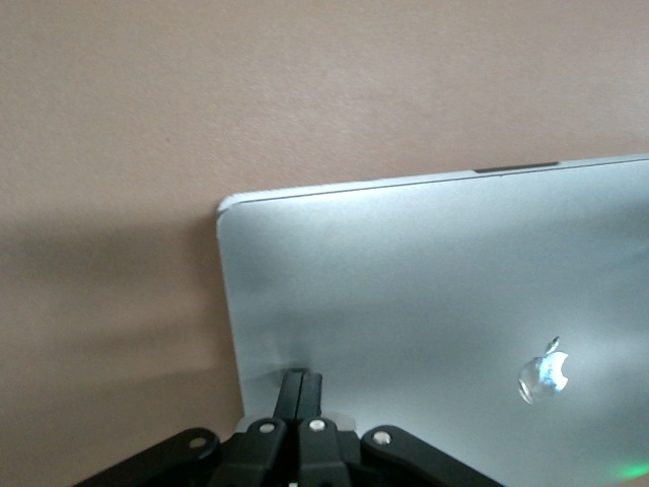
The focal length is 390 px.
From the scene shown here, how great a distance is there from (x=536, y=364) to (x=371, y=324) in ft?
0.360

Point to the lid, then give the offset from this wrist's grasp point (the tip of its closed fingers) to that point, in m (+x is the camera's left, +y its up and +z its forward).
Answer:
[426,264], offset (-0.059, 0.054, 0.031)

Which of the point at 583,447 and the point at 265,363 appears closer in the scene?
the point at 265,363

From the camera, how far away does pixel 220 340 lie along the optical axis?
0.180 m

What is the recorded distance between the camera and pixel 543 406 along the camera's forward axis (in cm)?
23.4

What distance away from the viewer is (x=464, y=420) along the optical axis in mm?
220

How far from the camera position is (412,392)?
0.207m

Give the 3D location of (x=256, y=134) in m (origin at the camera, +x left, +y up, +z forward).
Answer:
(0.031, 0.049, 0.170)

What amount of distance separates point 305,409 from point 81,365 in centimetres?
10.4

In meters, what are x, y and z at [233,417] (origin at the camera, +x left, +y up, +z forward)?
(0.045, -0.082, 0.188)

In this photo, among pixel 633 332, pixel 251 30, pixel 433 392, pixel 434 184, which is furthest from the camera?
pixel 633 332

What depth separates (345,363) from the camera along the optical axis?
193 mm

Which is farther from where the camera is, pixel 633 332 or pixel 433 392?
pixel 633 332

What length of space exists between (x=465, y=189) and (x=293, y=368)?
122 mm

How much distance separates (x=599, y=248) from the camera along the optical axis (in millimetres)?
225

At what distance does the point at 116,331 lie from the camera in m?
0.168

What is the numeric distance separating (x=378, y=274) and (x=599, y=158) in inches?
5.74

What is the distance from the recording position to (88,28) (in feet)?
0.485
